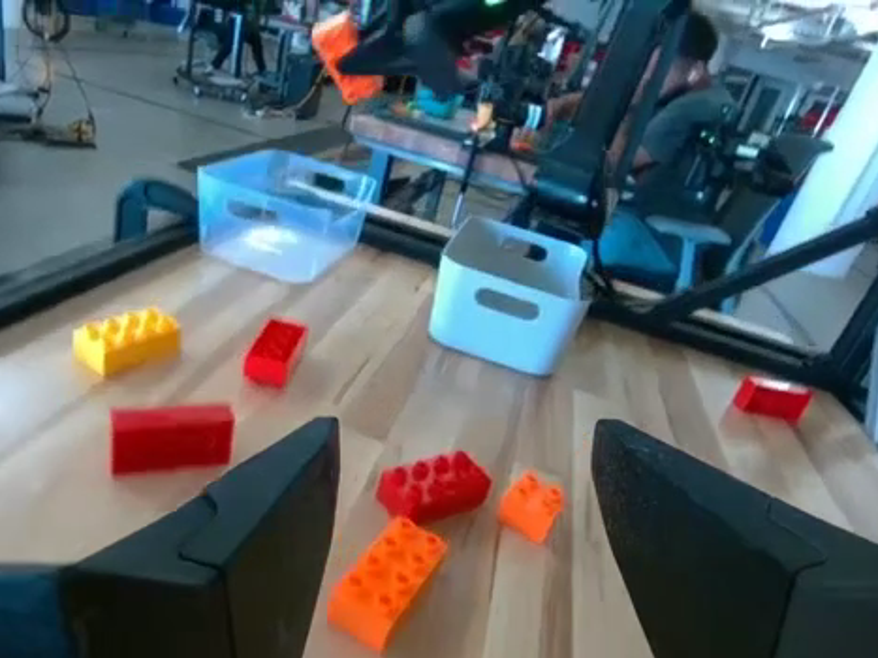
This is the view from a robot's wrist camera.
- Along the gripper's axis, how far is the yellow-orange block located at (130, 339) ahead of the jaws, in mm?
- 291 mm
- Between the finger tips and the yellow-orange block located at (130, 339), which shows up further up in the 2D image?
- the yellow-orange block located at (130, 339)
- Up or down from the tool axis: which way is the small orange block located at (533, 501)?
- down
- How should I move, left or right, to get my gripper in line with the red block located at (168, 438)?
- left
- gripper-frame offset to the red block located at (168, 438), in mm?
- 148 mm left, 105 mm down, 195 mm forward
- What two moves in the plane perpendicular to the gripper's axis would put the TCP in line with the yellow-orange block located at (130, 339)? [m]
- 0.209 m left, 0.082 m down
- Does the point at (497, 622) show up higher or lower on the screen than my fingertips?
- lower
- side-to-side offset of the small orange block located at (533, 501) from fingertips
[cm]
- 5.6 cm right
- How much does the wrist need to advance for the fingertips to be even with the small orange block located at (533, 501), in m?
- 0.215 m
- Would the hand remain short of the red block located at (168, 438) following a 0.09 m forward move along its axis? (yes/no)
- yes
